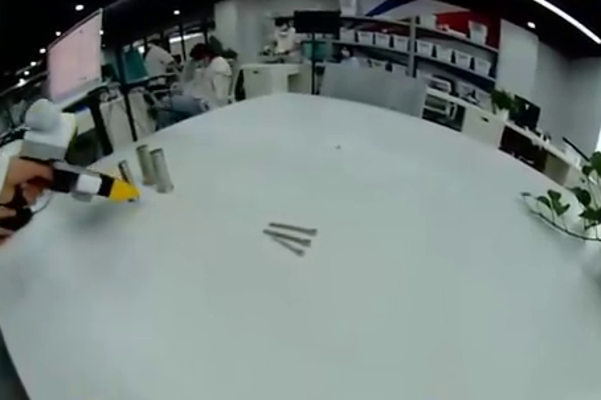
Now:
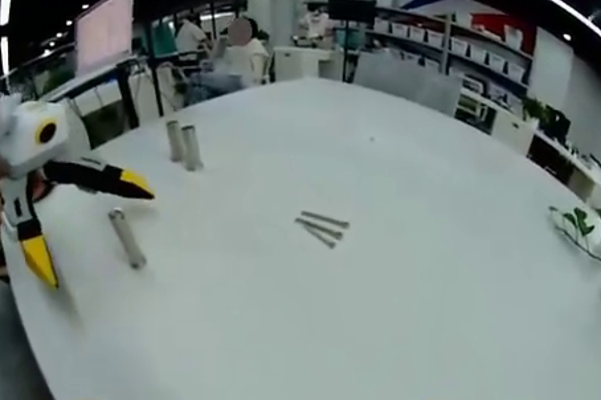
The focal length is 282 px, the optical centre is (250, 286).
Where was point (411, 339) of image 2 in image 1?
[388, 336]
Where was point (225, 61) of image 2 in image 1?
[193, 83]
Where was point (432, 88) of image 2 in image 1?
[399, 91]
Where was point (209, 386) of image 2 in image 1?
[188, 398]
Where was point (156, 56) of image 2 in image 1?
[128, 82]
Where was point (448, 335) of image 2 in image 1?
[426, 328]
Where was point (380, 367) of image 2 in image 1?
[358, 366]
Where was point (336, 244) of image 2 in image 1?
[305, 251]
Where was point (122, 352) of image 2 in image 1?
[102, 372]
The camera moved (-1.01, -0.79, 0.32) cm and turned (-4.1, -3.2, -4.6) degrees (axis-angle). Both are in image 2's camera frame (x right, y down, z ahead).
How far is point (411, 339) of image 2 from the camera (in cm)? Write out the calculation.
Match in image 1: (388, 336)
Lens distortion: too large to triangulate
Estimated depth ≈ 19.3 cm
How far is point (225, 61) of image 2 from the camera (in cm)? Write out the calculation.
Match in image 1: (193, 83)
Lens distortion: too large to triangulate
Estimated depth ≈ 182.2 cm
